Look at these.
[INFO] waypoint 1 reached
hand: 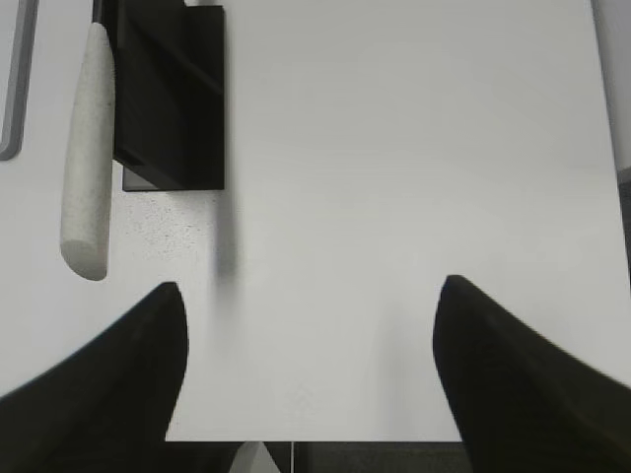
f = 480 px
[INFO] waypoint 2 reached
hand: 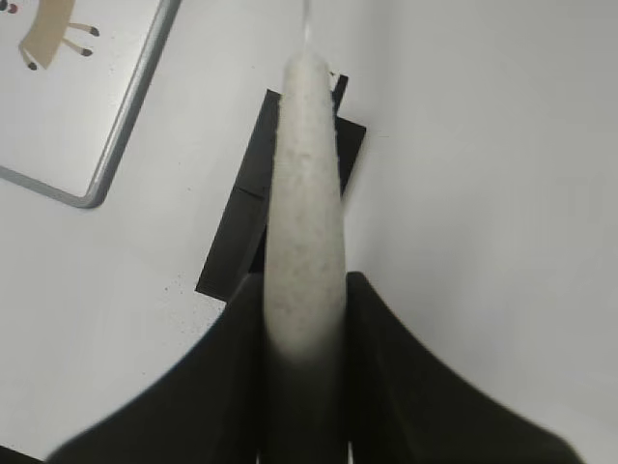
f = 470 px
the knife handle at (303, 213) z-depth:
4.0 in
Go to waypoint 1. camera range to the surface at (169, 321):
4.2 in
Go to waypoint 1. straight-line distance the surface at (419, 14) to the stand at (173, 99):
8.5 in
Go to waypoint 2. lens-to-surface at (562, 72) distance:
14.1 in
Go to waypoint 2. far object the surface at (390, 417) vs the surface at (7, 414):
the surface at (7, 414)
